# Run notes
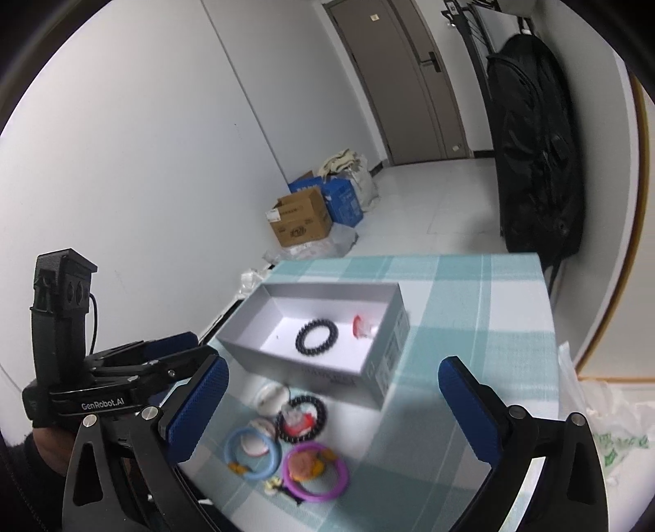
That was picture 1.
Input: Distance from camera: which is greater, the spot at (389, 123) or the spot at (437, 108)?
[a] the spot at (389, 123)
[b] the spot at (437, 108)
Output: [a] the spot at (389, 123)
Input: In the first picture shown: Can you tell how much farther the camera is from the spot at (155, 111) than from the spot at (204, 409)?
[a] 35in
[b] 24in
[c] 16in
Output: [b] 24in
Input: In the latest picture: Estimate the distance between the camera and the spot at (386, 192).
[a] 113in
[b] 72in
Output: [b] 72in
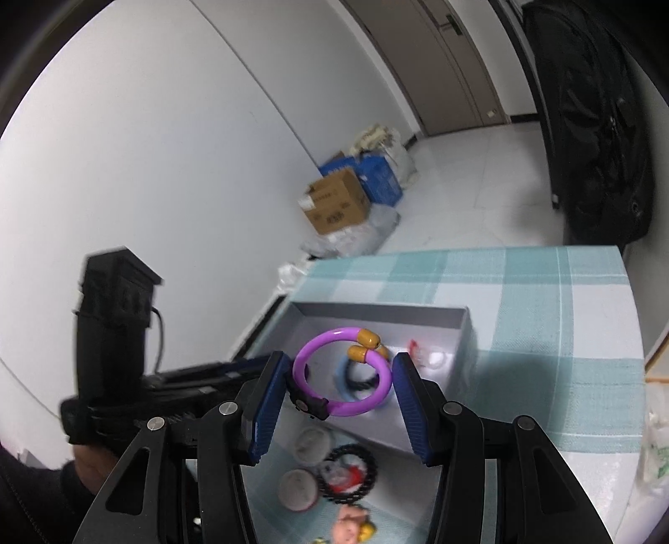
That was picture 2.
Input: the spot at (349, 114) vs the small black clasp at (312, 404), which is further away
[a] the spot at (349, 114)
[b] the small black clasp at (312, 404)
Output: [a] the spot at (349, 114)
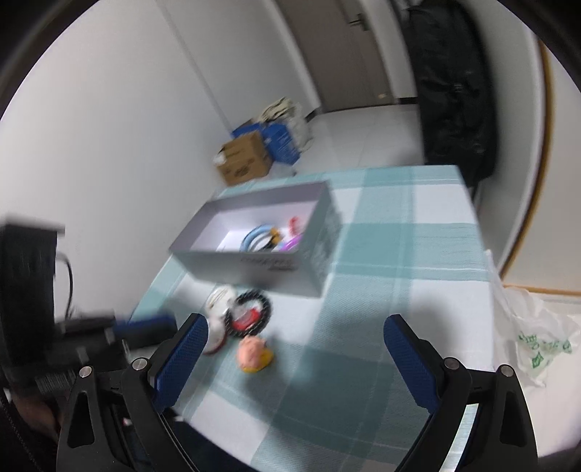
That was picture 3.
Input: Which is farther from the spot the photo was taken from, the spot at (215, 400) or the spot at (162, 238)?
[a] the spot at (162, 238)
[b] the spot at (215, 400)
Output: [a] the spot at (162, 238)
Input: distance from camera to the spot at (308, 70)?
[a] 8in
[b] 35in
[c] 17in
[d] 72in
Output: [d] 72in
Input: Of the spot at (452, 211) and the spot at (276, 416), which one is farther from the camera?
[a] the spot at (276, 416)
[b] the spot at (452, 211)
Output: [b] the spot at (452, 211)
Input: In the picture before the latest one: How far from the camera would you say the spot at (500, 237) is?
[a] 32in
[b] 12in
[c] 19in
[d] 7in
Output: [a] 32in
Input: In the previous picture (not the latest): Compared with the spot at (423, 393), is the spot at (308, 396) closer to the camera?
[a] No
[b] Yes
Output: [a] No
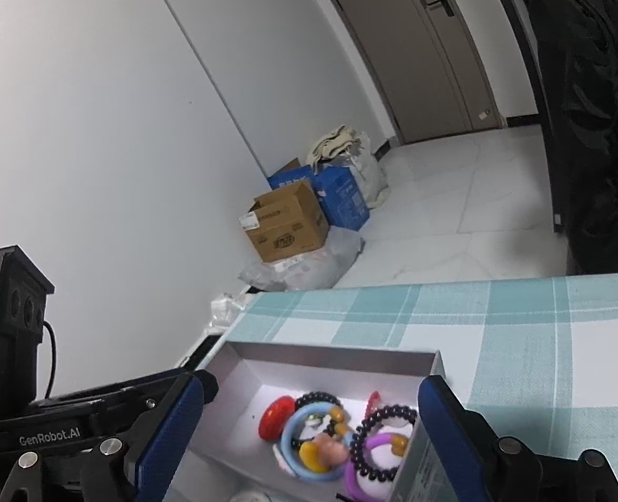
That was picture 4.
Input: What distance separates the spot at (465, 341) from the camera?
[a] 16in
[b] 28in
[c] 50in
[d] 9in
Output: [d] 9in
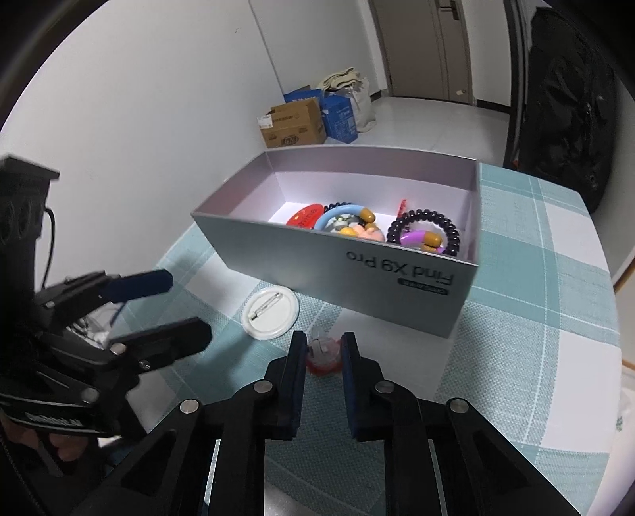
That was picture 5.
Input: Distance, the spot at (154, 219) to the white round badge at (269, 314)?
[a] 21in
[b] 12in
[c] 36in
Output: [c] 36in
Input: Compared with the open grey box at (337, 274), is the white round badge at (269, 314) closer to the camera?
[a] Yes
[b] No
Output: [b] No
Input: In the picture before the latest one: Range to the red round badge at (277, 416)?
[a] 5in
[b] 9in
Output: [b] 9in
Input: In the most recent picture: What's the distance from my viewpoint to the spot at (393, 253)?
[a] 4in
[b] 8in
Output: [a] 4in
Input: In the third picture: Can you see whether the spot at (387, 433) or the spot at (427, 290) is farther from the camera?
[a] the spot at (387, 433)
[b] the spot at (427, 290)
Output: [b] the spot at (427, 290)
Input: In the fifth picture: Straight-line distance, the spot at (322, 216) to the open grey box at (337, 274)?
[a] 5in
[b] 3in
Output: [b] 3in
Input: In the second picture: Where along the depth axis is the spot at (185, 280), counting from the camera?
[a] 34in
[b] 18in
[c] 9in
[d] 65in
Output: [a] 34in
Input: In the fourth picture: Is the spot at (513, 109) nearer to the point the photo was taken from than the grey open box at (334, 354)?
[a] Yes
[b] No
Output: [b] No
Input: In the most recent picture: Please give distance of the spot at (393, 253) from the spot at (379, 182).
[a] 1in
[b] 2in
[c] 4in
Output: [c] 4in
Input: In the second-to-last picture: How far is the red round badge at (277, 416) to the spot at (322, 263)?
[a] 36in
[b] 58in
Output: [a] 36in
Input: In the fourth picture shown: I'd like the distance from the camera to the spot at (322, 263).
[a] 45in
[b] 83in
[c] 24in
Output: [a] 45in
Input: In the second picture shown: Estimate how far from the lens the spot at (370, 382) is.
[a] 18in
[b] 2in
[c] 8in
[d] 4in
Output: [c] 8in
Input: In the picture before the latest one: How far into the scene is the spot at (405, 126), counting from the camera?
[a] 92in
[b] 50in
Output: [a] 92in
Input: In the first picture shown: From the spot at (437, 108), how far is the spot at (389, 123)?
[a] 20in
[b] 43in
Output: [a] 20in
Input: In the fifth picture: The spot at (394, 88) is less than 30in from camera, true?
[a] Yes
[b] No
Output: [b] No
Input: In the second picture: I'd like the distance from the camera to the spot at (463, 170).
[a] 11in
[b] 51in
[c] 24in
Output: [b] 51in
